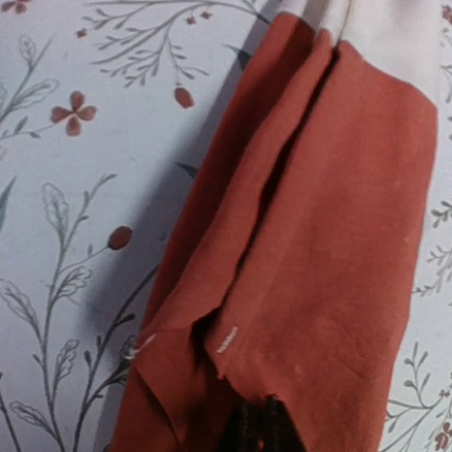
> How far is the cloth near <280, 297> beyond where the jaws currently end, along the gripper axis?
0.7 in
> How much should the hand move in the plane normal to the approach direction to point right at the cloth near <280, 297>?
right 0.2 in; up 1.2 in
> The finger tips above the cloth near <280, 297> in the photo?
no
